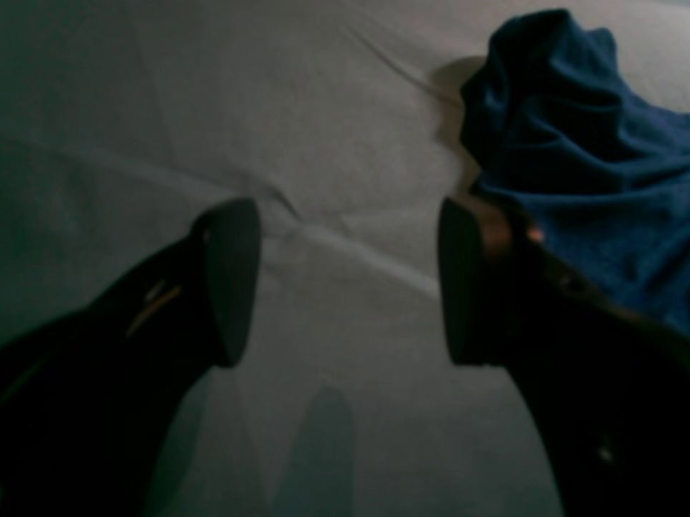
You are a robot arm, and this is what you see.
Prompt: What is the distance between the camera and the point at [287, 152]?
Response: Around 7.4 inches.

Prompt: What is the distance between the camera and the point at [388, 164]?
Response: Around 8.0 inches.

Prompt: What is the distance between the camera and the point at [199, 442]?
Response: Around 5.6 inches.

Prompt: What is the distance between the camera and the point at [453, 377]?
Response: Around 7.0 inches.

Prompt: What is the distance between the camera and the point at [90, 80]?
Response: Around 6.7 inches.

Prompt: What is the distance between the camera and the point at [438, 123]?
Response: Around 8.8 inches.

